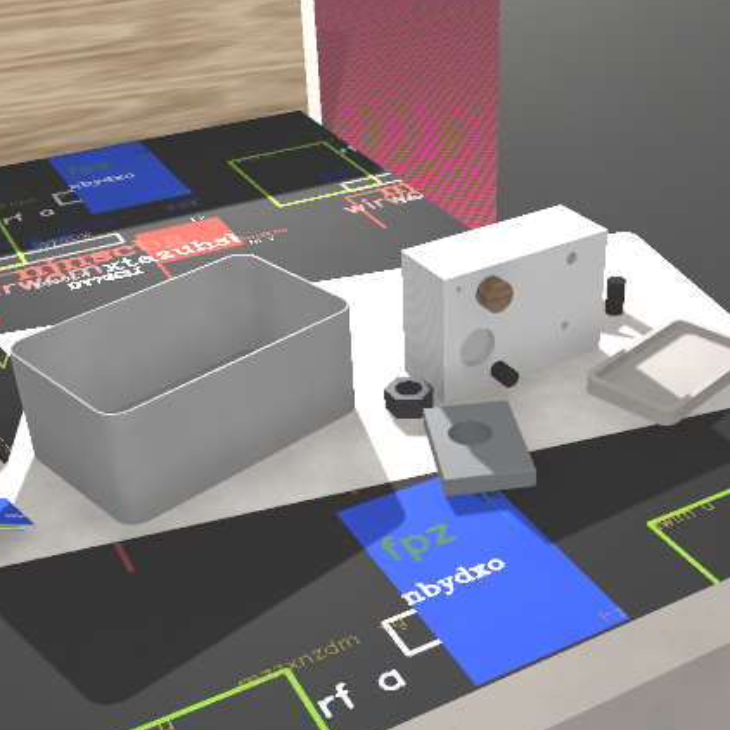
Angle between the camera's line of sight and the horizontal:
31°
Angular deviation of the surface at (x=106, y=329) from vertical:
0°
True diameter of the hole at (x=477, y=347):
1.3 in
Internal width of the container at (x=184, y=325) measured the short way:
5.1 in
